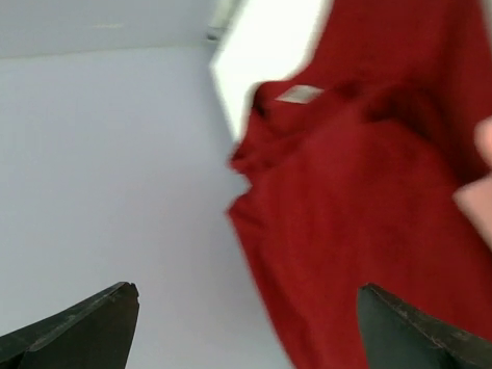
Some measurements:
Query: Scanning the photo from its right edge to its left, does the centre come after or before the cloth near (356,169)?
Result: after
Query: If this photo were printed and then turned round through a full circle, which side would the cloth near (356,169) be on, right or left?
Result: right
